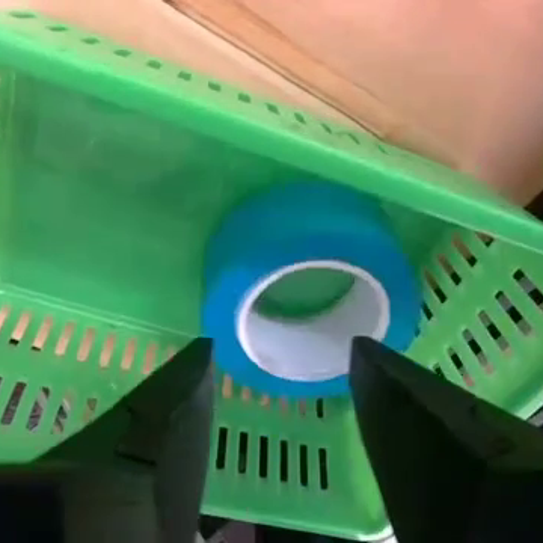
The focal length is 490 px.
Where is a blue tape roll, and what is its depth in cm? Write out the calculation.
Pixel: (288, 355)
Opposite edges: (311, 183), (311, 395)
Apparent size = 395 − 183 = 212 px
Real size ≈ 5.8 cm
Depth = focal length × real size ÷ apparent size = 490 × 5.8 ÷ 212 = 13.4 cm
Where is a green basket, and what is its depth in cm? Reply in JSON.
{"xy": [17, 180], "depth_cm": 13.7}
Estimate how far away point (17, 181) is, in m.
0.137
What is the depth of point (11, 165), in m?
0.135
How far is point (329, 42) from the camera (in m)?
0.114
